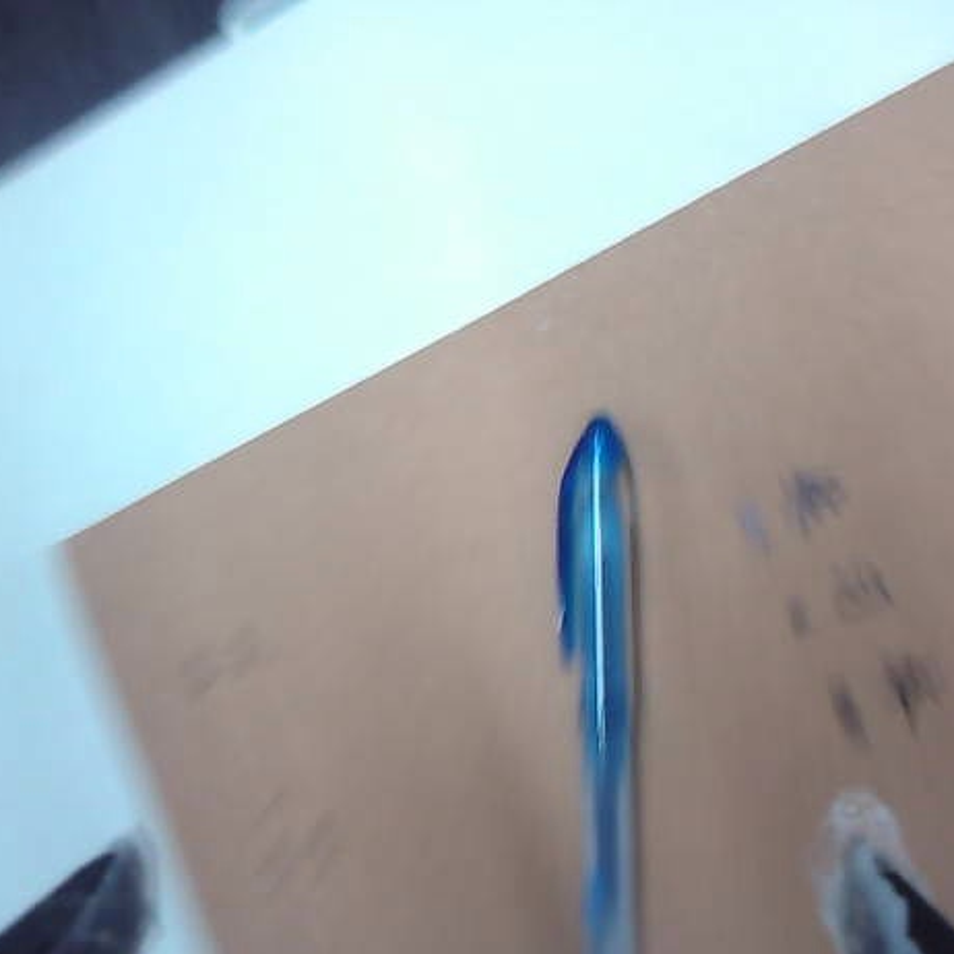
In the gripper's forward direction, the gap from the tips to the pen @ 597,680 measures 86 mm.
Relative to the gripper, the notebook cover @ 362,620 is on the left.
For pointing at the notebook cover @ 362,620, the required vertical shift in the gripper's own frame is down.
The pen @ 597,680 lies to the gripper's right.
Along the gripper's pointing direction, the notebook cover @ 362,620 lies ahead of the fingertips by 111 mm.
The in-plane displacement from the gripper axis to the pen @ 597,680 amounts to 15 mm right and 55 mm down.
